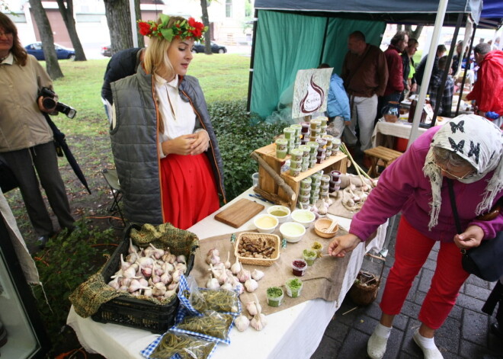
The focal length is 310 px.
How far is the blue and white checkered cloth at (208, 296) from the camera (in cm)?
141.7
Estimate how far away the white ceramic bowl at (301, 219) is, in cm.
233.0
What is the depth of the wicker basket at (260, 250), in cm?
188.6
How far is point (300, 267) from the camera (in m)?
1.793
